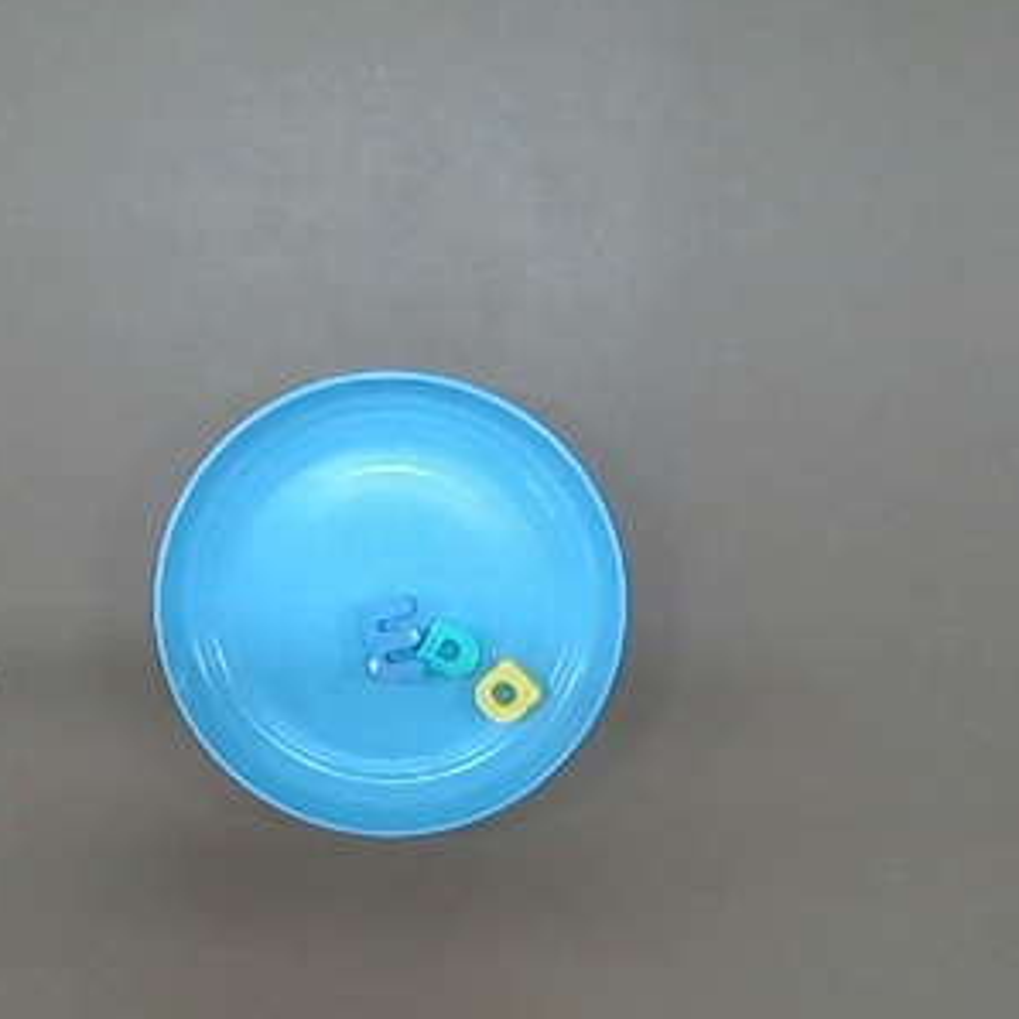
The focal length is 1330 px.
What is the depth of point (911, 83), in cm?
53.6
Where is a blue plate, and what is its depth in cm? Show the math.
Position in the image: (381, 494)
Edges: (155, 605), (624, 605)
Apparent size = 624 − 155 = 469 px
Actual size ≈ 19.7 cm
Depth = focal length × actual size / apparent size = 1330 × 19.7 / 469 = 55.9 cm
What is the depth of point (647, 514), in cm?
57.1
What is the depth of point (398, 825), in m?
0.573
